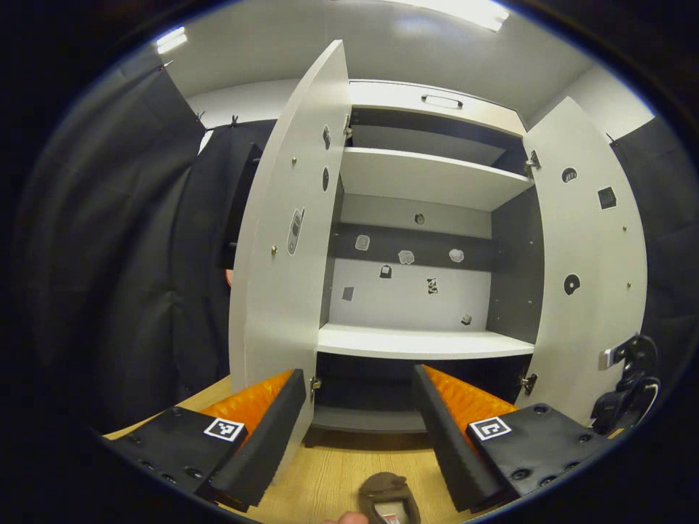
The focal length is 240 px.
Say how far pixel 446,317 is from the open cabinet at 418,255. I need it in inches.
It comes to 10.1in.

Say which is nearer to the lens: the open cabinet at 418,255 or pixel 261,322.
Pixel 261,322, by the look of it.

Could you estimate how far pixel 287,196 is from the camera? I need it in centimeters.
About 22.5cm from the camera.

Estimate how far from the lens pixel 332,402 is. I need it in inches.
Estimated at 19.4in.

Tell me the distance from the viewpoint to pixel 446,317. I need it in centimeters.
Close to 70.3cm.

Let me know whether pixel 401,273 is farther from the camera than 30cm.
Yep

